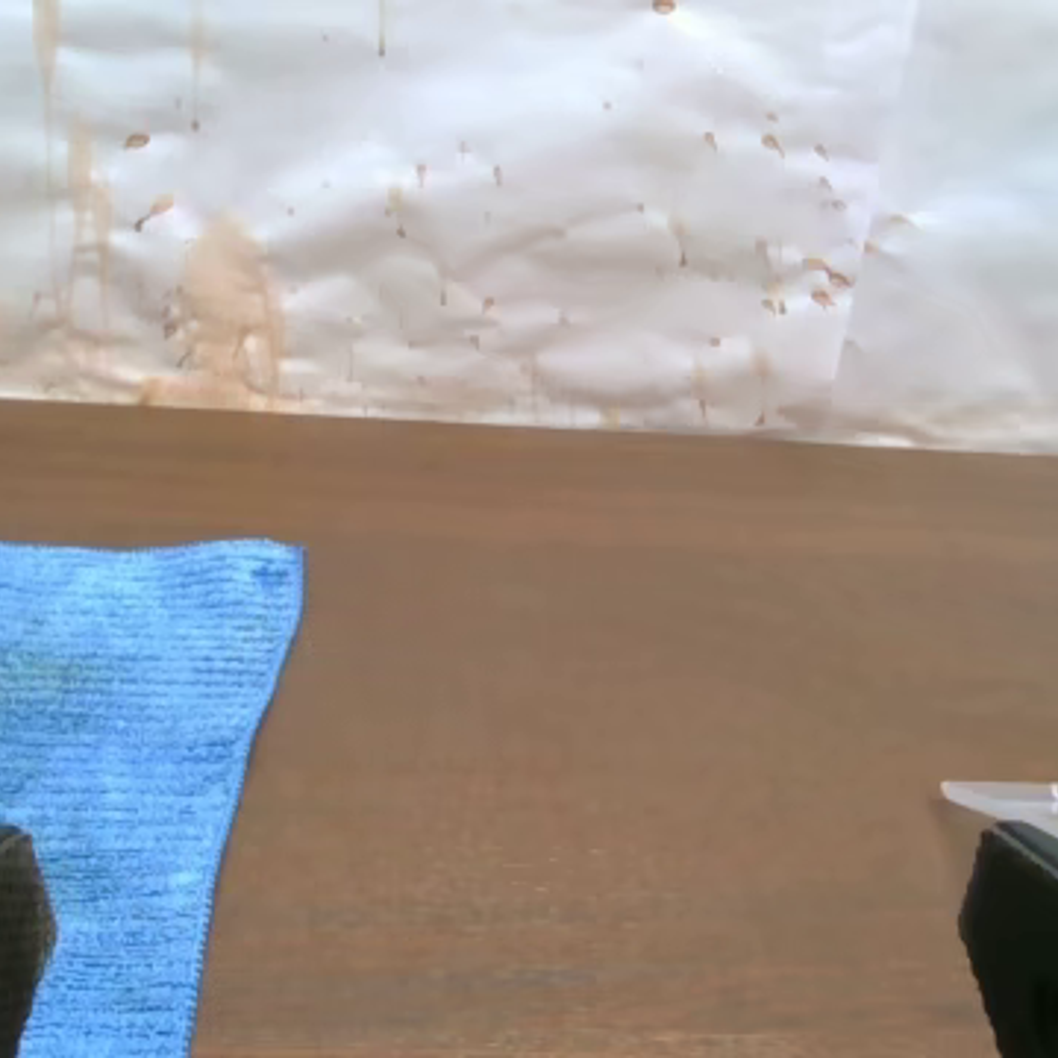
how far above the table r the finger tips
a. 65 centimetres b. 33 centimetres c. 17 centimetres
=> c
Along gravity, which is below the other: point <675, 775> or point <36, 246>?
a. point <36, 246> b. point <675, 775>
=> b
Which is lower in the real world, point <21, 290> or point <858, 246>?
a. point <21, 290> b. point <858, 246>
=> a
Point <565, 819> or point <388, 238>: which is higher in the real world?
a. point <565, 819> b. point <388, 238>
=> b
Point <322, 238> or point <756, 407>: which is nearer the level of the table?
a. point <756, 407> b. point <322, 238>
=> a
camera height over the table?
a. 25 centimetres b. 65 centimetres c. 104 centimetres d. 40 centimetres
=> a
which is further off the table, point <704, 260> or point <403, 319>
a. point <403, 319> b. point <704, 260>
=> b
